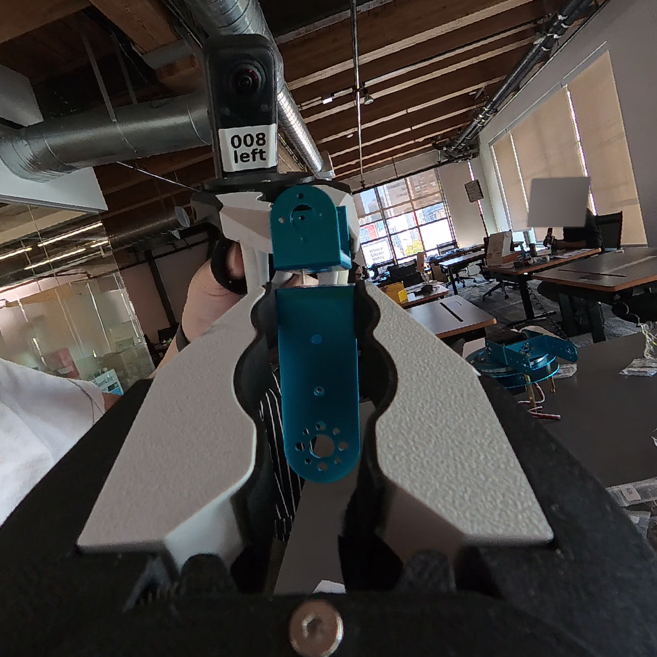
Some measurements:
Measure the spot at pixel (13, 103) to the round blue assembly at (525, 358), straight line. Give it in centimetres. roughly 399.0 centimetres
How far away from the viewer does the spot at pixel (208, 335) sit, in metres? roughly 0.107 metres
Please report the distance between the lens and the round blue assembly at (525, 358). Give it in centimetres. roughly 51.3 centimetres
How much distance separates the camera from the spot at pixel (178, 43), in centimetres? roughly 259.3 centimetres
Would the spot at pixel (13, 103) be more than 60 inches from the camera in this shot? yes
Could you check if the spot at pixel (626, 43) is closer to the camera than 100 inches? no
